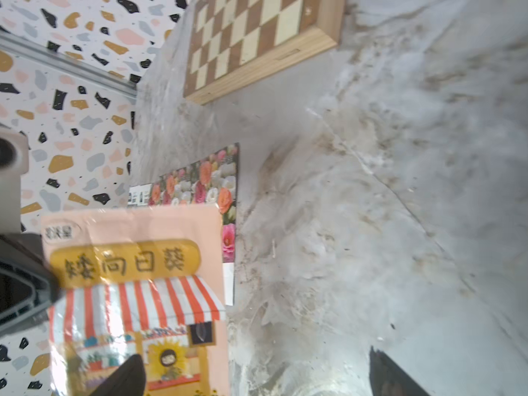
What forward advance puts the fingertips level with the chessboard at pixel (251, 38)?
around 219 millimeters

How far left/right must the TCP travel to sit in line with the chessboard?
8 millimeters to the left

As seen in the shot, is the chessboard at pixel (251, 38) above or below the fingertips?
above

